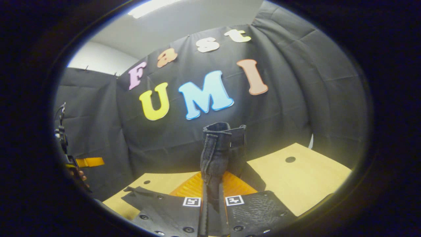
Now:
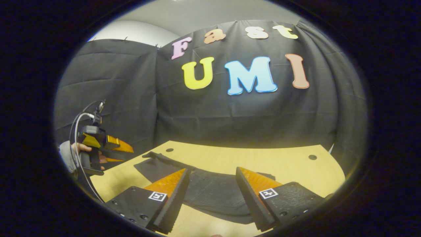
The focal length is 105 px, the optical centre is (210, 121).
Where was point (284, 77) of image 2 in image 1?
[240, 87]
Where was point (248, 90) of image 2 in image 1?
[205, 111]
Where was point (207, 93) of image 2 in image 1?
[167, 122]
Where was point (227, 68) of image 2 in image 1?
[181, 92]
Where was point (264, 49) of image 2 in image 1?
[215, 62]
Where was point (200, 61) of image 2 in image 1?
[155, 88]
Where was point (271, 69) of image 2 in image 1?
[224, 83]
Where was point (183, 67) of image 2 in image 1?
[140, 97]
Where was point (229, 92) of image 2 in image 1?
[188, 117]
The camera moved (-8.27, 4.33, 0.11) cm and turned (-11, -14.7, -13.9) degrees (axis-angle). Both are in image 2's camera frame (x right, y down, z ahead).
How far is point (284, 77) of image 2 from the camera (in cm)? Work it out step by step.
In image 1: (240, 87)
Lens distortion: too large to triangulate
Depth ≈ 50.8 cm
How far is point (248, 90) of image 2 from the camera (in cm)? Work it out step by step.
In image 1: (205, 111)
Lens distortion: too large to triangulate
Depth ≈ 63.0 cm
